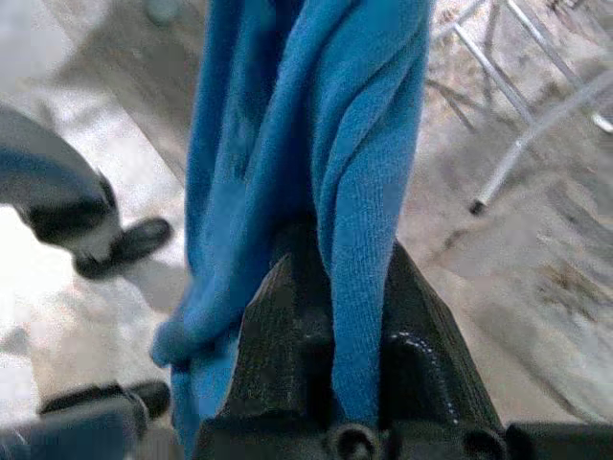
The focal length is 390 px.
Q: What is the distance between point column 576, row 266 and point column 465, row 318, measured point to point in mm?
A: 344 mm
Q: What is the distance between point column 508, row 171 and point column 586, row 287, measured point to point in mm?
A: 349 mm
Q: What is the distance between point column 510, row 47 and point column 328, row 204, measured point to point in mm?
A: 1367 mm
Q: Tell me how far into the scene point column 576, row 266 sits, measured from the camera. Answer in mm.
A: 958 mm
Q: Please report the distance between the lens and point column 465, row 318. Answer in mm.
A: 867 mm
